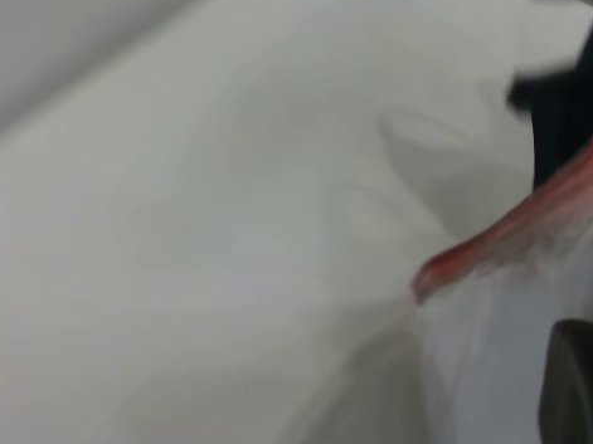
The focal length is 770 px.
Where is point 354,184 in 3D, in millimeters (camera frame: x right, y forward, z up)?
(32, 423, 21)

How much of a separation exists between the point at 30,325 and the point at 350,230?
16.3 cm

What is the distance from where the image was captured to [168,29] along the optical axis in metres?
0.480

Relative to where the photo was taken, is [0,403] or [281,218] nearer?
[0,403]

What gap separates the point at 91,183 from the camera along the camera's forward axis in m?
0.372

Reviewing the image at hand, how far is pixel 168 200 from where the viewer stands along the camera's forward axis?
378 mm

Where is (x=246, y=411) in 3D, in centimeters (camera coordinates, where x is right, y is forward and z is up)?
(-2.0, 31.0, -7.5)

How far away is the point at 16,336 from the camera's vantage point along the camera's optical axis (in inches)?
11.95

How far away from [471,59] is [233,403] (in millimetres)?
349

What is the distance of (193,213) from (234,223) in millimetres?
21

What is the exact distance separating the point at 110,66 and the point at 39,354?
0.197 m

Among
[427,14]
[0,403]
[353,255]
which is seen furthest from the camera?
[427,14]

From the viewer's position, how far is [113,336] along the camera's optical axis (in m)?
0.316

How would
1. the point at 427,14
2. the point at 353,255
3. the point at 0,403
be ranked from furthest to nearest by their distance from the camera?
the point at 427,14, the point at 353,255, the point at 0,403

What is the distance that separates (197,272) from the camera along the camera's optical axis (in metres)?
0.353

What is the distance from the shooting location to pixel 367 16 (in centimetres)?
56.4

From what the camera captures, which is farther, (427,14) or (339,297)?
(427,14)

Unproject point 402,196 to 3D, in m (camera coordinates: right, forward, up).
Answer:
(0.059, 0.427, 0.014)

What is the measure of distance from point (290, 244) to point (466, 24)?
30.5 centimetres

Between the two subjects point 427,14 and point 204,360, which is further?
point 427,14

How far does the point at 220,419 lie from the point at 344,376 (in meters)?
0.060

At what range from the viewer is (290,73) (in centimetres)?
48.3

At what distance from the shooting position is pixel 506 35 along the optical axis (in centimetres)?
60.4
